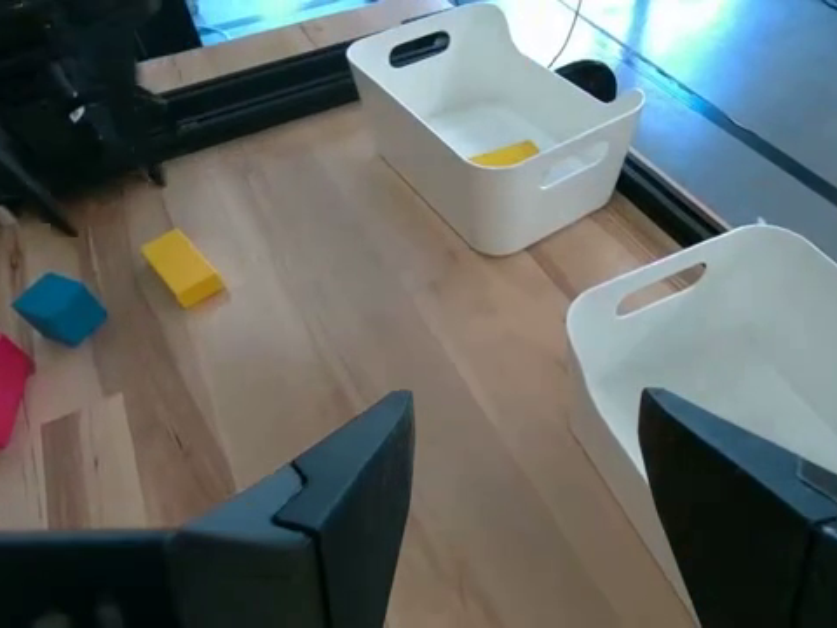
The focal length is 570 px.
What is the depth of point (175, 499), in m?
0.291
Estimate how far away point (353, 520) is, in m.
0.071
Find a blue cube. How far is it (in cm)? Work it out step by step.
Location: (56, 304)
Endpoints: (34, 282), (87, 335)
Span in the image = sqrt((87 - 34)^2 + (335 - 282)^2) = 75 px
Actual span ≈ 4.4 cm
Distance from the camera = focal length * actual span / span in the image = 570 * 4.4 / 75 = 33.4 cm
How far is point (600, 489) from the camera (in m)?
0.294
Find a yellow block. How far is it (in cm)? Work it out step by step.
Location: (176, 260)
Endpoints: (165, 281), (200, 254)
Span in the image = sqrt((200 - 165)^2 + (281 - 254)^2) = 44 px
Actual span ≈ 2.8 cm
Distance from the camera = focal length * actual span / span in the image = 570 * 2.8 / 44 = 36.3 cm
